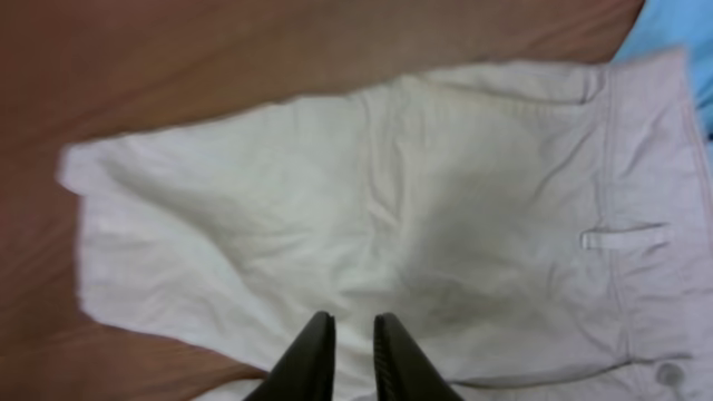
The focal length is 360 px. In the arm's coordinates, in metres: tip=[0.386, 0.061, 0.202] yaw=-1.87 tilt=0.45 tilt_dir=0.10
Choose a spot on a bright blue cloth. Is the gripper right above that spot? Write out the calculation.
Bright blue cloth: pixel (674, 22)
Where the gripper would land: (401, 238)
Gap right in the picture ≈ 0.194 m
Gap up in the picture ≈ 0.162 m
Picture right, in the arm's axes = (cos(yaw), sin(yaw)) = (cos(-1.87), sin(-1.87)) = (-0.295, -0.956)
Picture up, in the arm's axes = (-sin(yaw), cos(yaw)) = (0.956, -0.295)
Move = gap right × picture right + gap up × picture up = 0.194 × (-0.295, -0.956) + 0.162 × (0.956, -0.295) = (0.098, -0.233) m
Goal = tip + move = (0.386, 0.061) + (0.098, -0.233) = (0.484, -0.172) m
Distance to move = √(0.098² + (-0.233)²) = 0.253 m
Lined up (within 0.02 m)? 0.253 ≥ 0.02, so no
